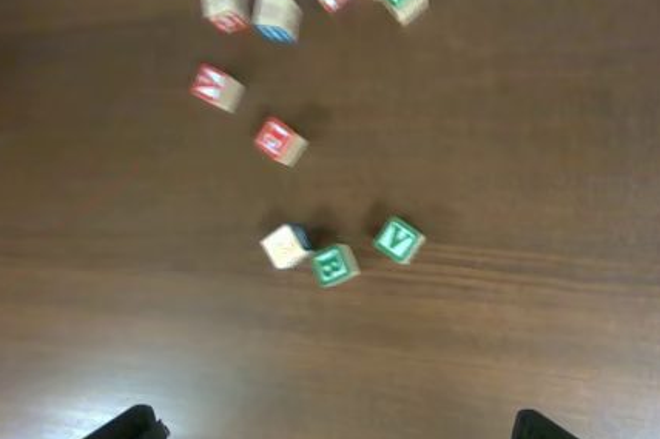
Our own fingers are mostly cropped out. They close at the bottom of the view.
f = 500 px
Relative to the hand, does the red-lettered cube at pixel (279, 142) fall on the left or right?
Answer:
Left
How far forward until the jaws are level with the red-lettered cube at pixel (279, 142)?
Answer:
Roughly 38.5 centimetres
